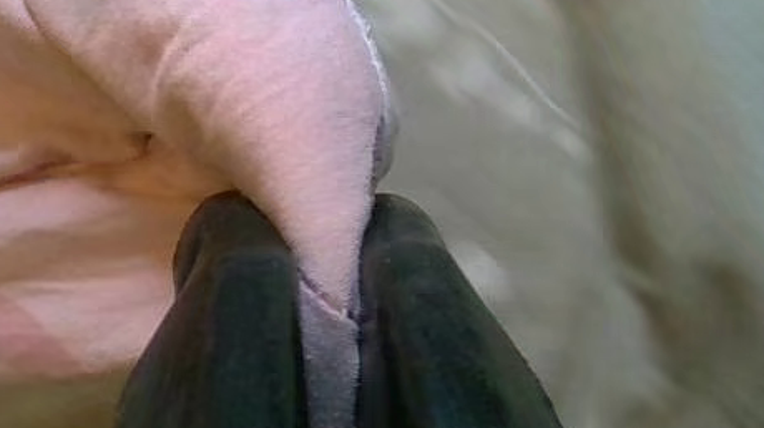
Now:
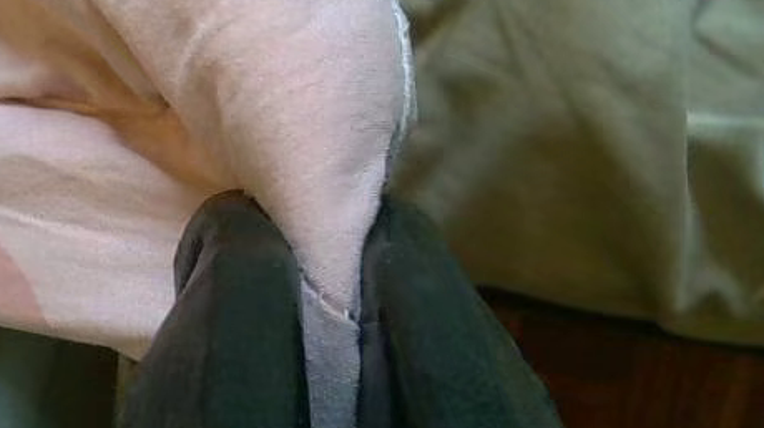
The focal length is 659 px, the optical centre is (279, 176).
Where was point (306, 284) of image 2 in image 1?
moved
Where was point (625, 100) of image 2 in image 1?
out of view
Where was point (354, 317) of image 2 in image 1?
moved
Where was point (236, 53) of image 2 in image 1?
moved
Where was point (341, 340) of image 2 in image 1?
moved
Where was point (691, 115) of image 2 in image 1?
out of view
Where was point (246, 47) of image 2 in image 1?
moved
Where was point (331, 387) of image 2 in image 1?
moved
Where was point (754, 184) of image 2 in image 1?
out of view
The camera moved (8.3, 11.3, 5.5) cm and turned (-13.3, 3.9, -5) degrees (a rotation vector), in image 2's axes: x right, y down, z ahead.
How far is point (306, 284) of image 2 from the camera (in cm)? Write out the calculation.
In image 1: it moved, so can't triangulate
Depth ≈ 7.6 cm
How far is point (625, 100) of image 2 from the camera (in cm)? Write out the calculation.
In image 1: out of view, so can't triangulate
Depth ≈ 19.7 cm
